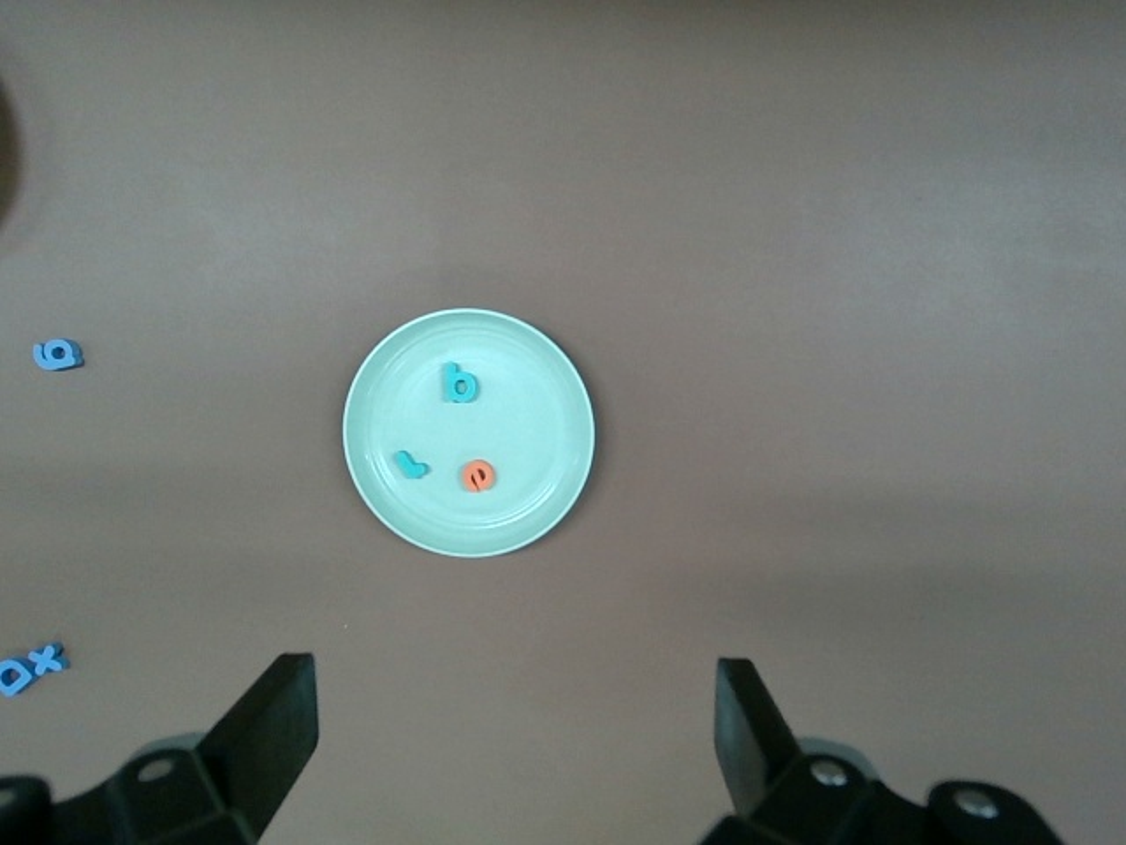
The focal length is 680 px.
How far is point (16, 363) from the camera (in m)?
0.565
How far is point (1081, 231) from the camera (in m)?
0.530
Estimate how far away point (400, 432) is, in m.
0.556
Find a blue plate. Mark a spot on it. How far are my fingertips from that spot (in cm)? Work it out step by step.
Where the fingertips would meet: at (522, 673), depth ≈ 16.4 cm
Blue plate: at (467, 386), depth ≈ 54.7 cm
Forward = object depth − fingertip depth = 54.7 − 16.4 = 38.3 cm
Right of the fingertips ≈ -6.9 cm
Down from the fingertips ≈ -9.1 cm
Straight-line distance = √(forward² + right² + down²) = √(38.3² + (-6.9)² + (-9.1)²) = 40.0 cm
